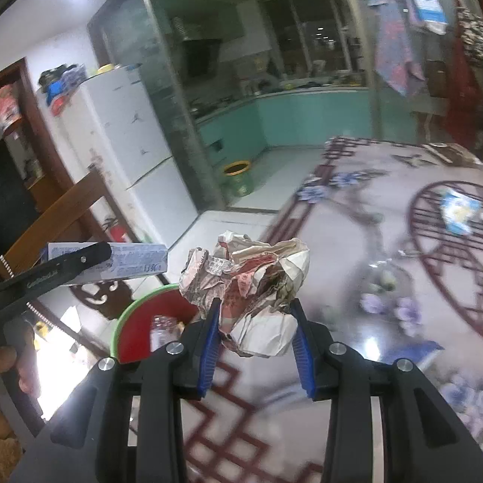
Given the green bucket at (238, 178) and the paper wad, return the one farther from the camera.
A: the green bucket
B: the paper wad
A
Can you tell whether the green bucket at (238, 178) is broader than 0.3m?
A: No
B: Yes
A
